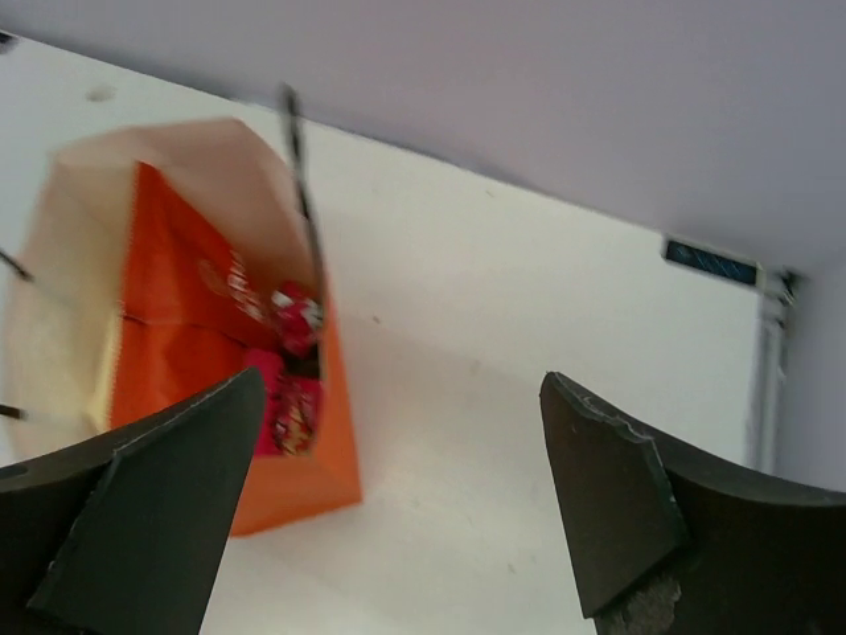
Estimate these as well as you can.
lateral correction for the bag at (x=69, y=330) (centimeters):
left: 20
